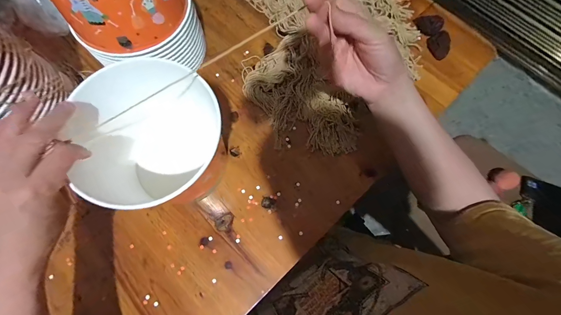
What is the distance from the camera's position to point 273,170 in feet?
1.300

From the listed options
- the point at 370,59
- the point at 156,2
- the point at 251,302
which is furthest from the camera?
the point at 251,302

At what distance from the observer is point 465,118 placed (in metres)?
1.144

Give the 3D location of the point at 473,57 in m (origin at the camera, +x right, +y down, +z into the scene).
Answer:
(0.326, -0.170, 0.443)

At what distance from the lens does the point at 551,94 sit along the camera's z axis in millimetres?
1095

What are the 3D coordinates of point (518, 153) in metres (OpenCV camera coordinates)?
(1.080, -0.018, 1.191)

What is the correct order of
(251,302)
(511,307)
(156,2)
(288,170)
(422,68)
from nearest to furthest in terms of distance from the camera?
(511,307), (156,2), (251,302), (288,170), (422,68)

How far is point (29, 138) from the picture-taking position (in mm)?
239

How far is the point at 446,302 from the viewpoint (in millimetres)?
217

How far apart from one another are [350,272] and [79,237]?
36.4 centimetres

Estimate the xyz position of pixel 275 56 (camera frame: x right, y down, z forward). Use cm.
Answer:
(-0.9, -16.5, 42.9)

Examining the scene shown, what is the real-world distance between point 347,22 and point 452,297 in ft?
0.852

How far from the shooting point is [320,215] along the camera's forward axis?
0.374m

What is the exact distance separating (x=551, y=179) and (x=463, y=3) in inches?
35.52

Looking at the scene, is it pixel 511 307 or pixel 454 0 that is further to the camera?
pixel 454 0

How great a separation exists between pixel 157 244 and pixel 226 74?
28.3 cm

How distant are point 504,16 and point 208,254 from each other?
5.124 feet

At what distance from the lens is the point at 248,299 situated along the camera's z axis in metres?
0.346

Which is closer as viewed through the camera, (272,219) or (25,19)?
(272,219)

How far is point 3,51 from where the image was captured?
0.956 ft

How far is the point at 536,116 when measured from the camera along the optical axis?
1098 mm

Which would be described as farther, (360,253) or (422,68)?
(422,68)

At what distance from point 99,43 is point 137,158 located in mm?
156
